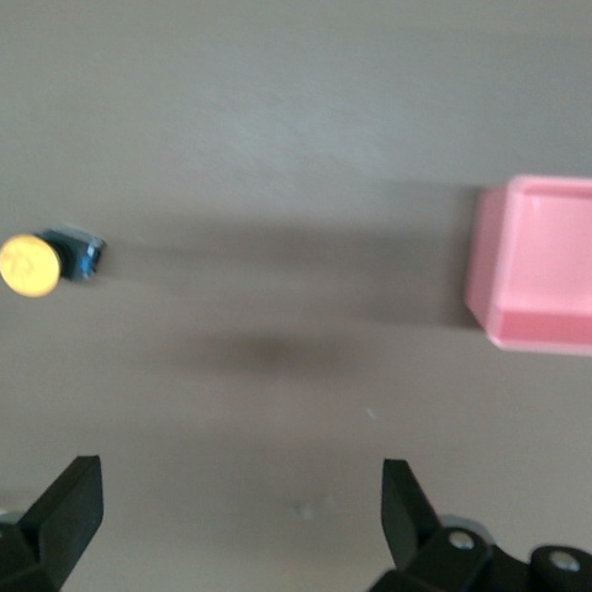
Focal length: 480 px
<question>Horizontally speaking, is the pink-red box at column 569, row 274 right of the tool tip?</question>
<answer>Yes.</answer>
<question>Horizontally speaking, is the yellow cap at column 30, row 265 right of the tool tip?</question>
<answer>No.</answer>
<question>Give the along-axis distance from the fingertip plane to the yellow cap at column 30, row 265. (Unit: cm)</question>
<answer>14.7 centimeters.</answer>
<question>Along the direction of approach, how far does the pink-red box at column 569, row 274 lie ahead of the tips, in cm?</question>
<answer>21.1 centimeters.</answer>
